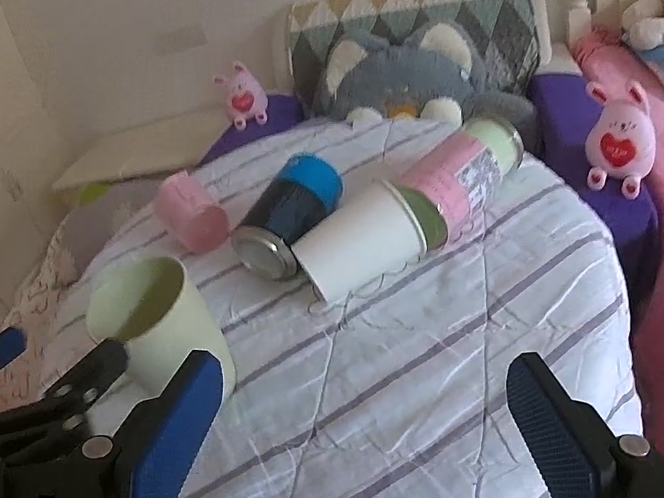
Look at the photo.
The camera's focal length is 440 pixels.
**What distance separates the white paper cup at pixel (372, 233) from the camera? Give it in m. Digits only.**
0.33

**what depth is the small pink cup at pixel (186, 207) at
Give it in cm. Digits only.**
42

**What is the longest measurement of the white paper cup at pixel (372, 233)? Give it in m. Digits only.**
0.09

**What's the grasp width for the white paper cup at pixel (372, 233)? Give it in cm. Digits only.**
6

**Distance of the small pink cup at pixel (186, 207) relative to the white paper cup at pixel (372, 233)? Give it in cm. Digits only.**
21

